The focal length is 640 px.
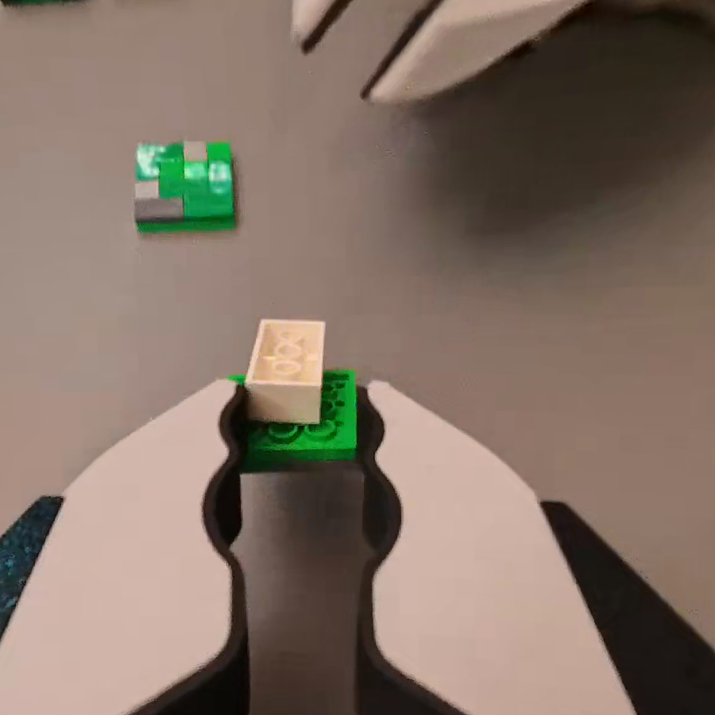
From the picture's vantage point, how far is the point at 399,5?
0.286 metres

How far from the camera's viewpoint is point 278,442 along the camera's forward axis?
123 millimetres

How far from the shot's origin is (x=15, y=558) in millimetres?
77

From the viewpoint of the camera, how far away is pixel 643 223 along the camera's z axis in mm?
238

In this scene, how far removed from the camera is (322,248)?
217 millimetres

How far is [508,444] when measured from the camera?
188mm

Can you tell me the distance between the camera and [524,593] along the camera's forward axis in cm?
7.9

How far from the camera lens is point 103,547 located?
8.0cm

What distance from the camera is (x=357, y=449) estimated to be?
0.125 m
